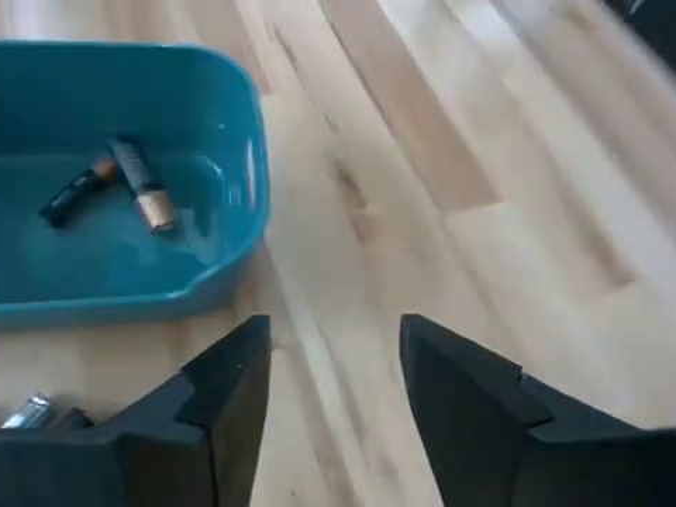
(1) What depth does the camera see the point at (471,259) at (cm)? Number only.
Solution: 23.5
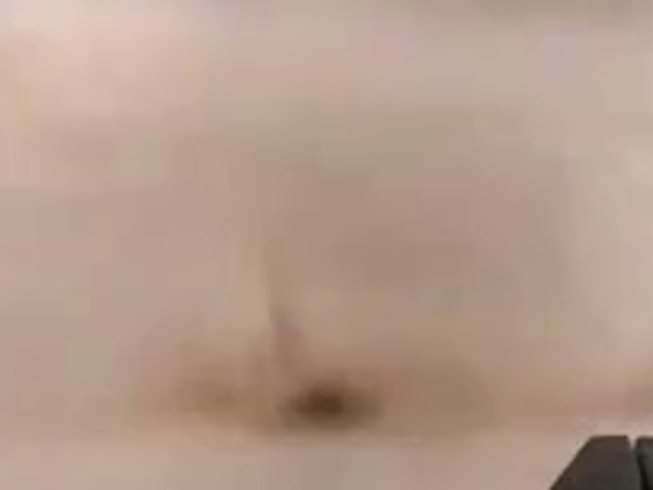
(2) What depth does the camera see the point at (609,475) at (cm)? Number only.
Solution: 9.0
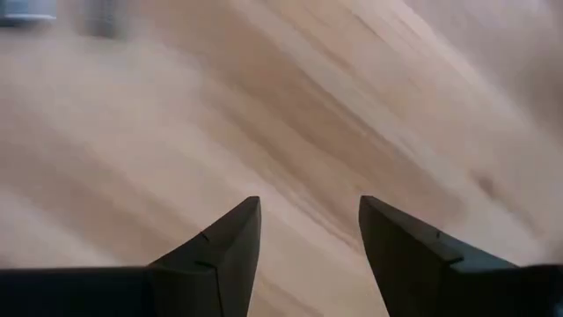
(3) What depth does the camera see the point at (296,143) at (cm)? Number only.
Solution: 16.4
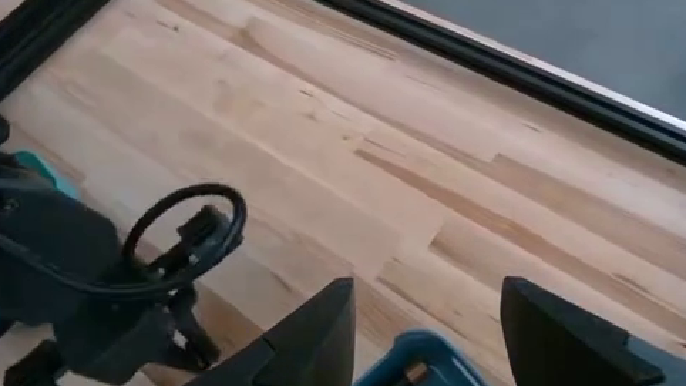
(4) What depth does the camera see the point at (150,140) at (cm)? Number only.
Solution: 51.2
